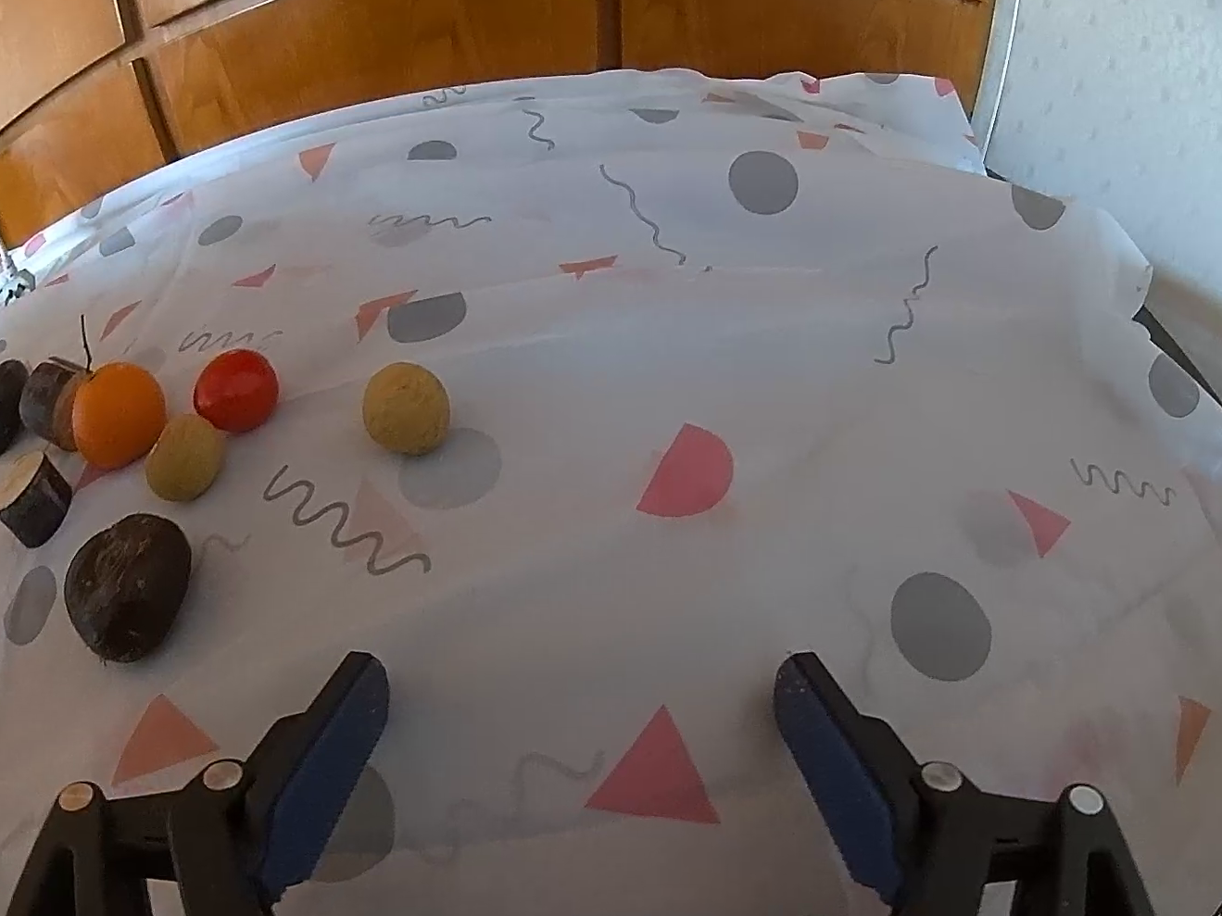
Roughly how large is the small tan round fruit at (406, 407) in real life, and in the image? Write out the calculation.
Physical span ≈ 2.6 cm
Endpoints: (406, 363), (406, 454)
Span in the image = 454 − 363 = 91 px
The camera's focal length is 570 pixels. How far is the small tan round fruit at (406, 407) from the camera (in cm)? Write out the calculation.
Depth = focal length × physical span ÷ span in the image = 570 × 2.6 ÷ 91 = 16.3 cm
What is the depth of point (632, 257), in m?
0.23
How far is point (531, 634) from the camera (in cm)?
12.5
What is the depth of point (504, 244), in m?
0.23
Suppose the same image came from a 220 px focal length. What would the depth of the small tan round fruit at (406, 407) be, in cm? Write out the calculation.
Depth = focal length × physical span ÷ span in the image = 220 × 2.6 ÷ 91 = 6.3 cm
